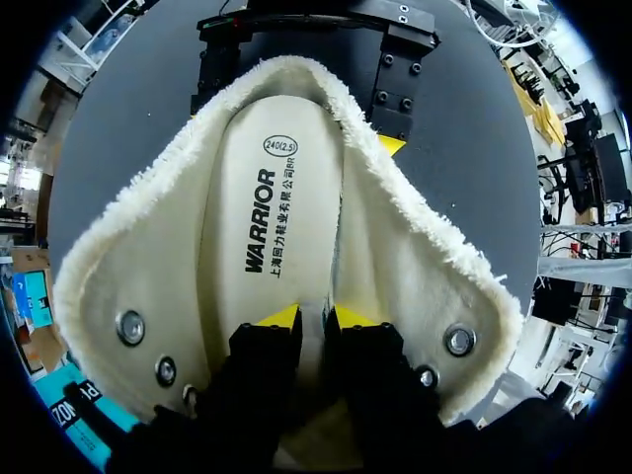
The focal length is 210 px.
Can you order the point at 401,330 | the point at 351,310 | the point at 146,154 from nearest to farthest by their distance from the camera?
the point at 401,330, the point at 351,310, the point at 146,154

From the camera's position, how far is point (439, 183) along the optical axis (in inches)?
4.98

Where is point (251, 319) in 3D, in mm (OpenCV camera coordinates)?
(-32, 42, 90)

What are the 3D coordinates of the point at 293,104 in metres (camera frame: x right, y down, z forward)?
(-0.012, -0.066, 0.093)

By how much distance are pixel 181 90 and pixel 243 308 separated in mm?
179

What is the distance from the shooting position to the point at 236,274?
91 mm

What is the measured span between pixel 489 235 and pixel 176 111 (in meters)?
0.273

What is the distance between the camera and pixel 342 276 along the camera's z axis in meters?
0.098

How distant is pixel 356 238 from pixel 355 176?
0.027 metres

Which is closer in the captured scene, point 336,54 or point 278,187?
point 278,187

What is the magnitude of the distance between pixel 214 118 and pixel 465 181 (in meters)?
0.167

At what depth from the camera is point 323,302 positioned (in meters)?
0.100

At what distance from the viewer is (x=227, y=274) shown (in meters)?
0.089

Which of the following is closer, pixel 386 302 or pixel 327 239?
pixel 386 302

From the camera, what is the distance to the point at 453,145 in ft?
0.419

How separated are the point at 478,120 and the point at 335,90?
0.155 metres

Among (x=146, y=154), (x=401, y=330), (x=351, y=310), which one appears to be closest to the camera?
(x=401, y=330)

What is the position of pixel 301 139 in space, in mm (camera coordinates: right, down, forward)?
(-8, -46, 95)

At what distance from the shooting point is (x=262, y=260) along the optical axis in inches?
3.70

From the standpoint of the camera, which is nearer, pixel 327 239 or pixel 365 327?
pixel 365 327

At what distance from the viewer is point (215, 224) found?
8.9 centimetres

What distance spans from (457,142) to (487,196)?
0.051 m

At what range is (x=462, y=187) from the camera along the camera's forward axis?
5.02 inches
